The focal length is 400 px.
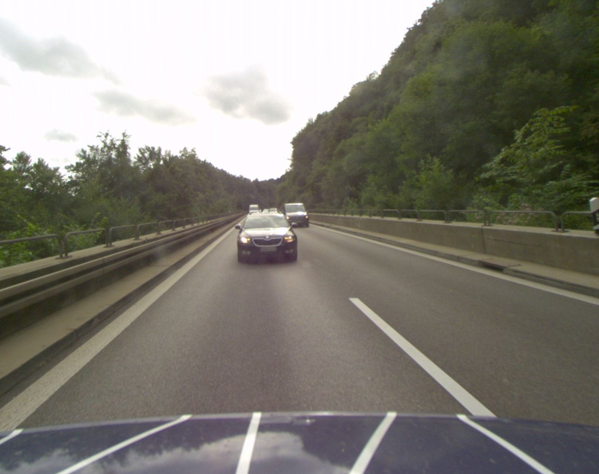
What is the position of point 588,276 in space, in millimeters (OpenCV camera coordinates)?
(5116, 690, 7840)

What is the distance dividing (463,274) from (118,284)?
304 inches

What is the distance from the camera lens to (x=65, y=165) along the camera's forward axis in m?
37.1

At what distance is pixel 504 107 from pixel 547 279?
17.9m

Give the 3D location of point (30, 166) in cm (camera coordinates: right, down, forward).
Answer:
(-2491, -645, 3396)

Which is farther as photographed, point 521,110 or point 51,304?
point 521,110

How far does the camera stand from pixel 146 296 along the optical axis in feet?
25.4

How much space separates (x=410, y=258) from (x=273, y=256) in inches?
170

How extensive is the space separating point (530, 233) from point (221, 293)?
23.5 feet

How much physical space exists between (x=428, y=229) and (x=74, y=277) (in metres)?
11.6

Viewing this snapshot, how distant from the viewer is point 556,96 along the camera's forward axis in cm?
2147

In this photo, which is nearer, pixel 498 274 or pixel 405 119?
pixel 498 274

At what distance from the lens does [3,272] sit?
9604 millimetres

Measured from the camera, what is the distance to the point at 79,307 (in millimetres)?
6276

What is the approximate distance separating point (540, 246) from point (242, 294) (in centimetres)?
628

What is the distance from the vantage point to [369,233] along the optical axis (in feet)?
67.4

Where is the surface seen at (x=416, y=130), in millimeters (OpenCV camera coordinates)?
(8047, -7508, 28762)

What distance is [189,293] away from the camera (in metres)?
8.09

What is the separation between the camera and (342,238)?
784 inches

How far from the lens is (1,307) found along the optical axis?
4058mm

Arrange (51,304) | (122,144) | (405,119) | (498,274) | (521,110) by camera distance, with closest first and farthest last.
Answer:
1. (51,304)
2. (498,274)
3. (521,110)
4. (405,119)
5. (122,144)

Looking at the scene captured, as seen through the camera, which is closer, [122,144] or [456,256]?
[456,256]

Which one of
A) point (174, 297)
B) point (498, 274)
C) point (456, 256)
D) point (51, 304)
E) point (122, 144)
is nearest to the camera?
point (51, 304)
